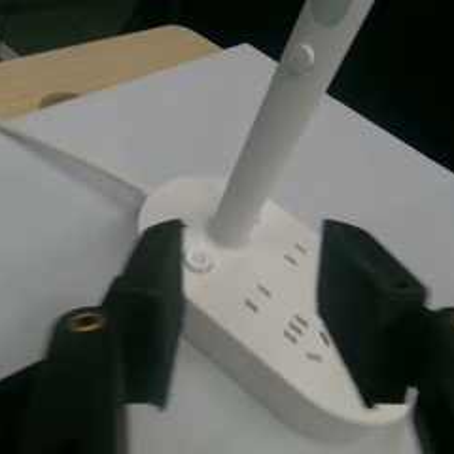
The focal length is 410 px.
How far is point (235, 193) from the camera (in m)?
0.205
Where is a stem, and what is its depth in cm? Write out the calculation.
Position in the image: (269, 142)
Endpoints: (262, 104), (306, 127)
Apparent size = √((306 − 262)² + (127 − 104)²) = 50 px
Real size ≈ 2.1 cm
Distance from the camera = focal length × real size / apparent size = 410 × 2.1 / 50 = 17.2 cm
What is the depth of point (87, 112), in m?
0.323
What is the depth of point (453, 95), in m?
0.570
